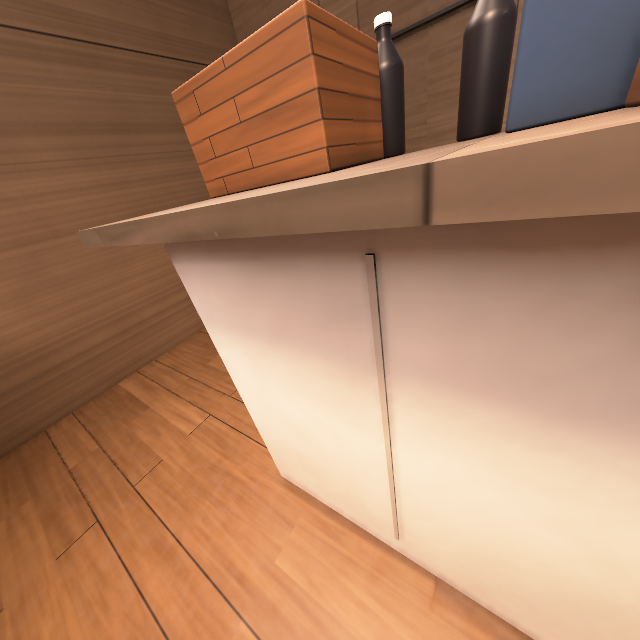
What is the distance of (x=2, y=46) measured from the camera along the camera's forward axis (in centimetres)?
115.3

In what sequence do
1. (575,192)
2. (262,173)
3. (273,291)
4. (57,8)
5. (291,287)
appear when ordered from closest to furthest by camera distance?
(575,192)
(291,287)
(273,291)
(262,173)
(57,8)

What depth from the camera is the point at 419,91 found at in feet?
5.252

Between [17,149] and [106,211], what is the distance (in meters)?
0.393

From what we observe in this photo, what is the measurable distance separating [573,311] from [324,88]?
1.564ft

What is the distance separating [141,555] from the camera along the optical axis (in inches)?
32.53

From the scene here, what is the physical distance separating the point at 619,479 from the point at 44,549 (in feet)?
5.234

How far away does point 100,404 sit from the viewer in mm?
1550

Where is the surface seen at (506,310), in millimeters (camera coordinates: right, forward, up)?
(173, 231, 9)

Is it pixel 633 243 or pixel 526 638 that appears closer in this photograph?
pixel 633 243

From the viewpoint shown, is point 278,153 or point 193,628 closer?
point 278,153

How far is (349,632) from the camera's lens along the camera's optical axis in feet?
1.988

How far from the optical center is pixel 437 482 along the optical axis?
0.433 metres

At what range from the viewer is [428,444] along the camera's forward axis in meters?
0.392

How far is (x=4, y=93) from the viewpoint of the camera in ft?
3.856

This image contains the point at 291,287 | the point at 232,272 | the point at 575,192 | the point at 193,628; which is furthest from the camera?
the point at 193,628

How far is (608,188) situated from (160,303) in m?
2.190

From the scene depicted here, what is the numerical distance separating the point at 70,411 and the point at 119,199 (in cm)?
134.5

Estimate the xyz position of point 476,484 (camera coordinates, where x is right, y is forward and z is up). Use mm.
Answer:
(239, 381, -251)

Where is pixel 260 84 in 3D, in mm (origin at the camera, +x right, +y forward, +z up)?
(-106, 446, 420)

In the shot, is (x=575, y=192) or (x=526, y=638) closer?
(x=575, y=192)

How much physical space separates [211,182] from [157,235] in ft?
1.389

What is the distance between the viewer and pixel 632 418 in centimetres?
22.3
